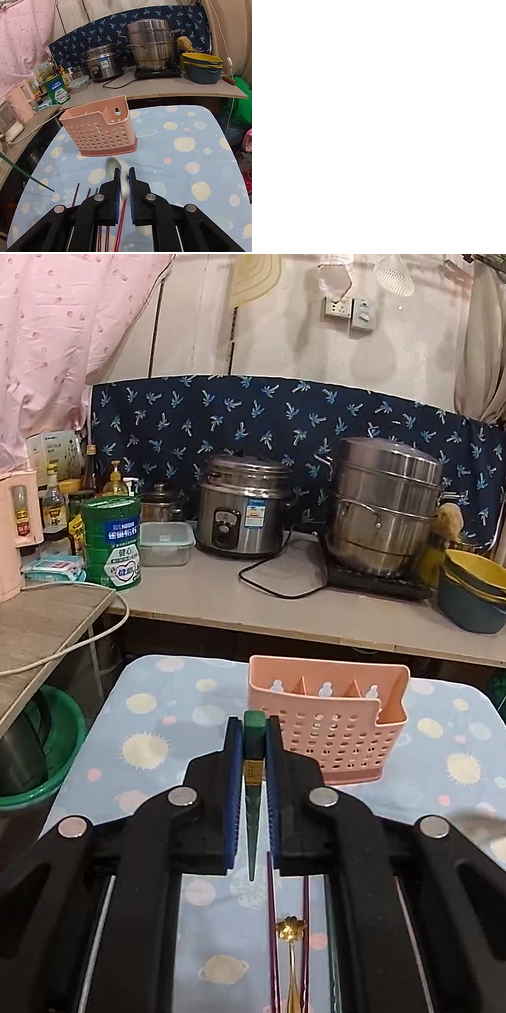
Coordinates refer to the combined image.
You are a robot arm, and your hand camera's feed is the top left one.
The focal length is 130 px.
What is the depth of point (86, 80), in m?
0.790
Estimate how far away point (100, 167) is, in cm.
35.6
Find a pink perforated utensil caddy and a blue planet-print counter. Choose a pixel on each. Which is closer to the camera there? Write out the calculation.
Pink perforated utensil caddy: pixel (101, 129), depth ≈ 32.1 cm
Blue planet-print counter: pixel (197, 167), depth ≈ 27.6 cm
Comparison: 27.6 < 32.1
Answer: blue planet-print counter
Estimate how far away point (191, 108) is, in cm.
46.0
